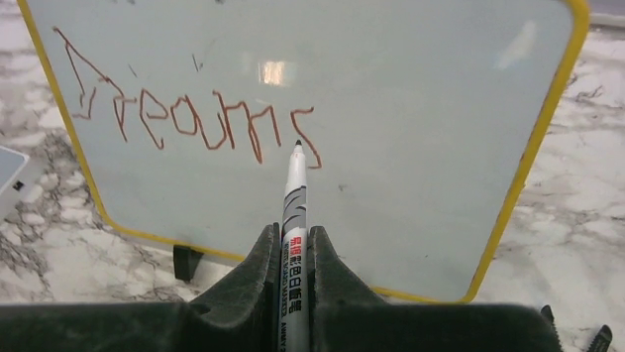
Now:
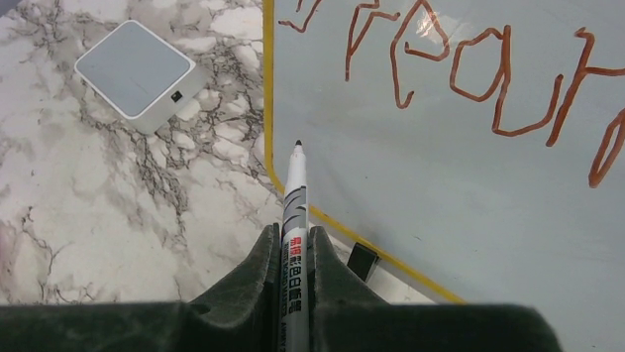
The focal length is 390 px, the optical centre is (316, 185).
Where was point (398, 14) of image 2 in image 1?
[136, 99]
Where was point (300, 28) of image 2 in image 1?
[87, 117]
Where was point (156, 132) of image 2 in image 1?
[5, 219]
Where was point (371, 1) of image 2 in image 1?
[119, 94]
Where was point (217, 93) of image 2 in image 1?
[55, 175]
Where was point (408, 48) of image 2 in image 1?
[149, 115]
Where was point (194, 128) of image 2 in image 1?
[41, 206]
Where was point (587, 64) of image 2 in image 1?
[224, 106]
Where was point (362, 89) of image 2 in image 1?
[137, 144]
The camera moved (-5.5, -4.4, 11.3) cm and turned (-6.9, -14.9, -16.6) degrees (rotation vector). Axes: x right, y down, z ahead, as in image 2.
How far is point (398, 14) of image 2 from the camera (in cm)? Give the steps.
In image 1: (136, 99)
Lens distortion: small
With the camera's turn undone = (136, 99) rotated by (6.9, 14.9, 16.6) degrees = (279, 24)
Shift in x = 279 - 398 = -119 px
Pixels from centre = 279 - 316 = -37 px
Depth = (focal length · move right - pixels from centre · move ahead) / shift = (390 · (-5.5) - (-37) · 11.3) / (-119) = (-2145 - (-418.1)) / (-119) = -1726.9 / (-119) = 14.5 cm
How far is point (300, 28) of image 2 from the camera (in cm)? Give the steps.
In image 1: (87, 117)
Lens distortion: small
With the camera's turn undone = (87, 117) rotated by (6.9, 14.9, 16.6) degrees = (233, 32)
Shift in x = 233 - 300 = -67 px
Pixels from centre = 233 - 316 = -83 px
Depth = (focal length · move right - pixels from centre · move ahead) / shift = (390 · (-5.5) - (-83) · 11.3) / (-67) = (-2145 - (-937.9)) / (-67) = -1207.1 / (-67) = 18.0 cm
